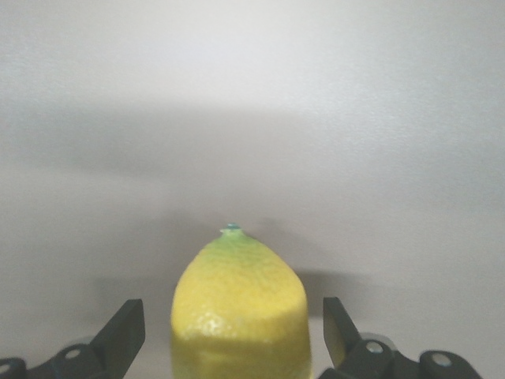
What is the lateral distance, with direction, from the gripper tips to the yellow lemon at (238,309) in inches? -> Best guess: 0.2 inches right.
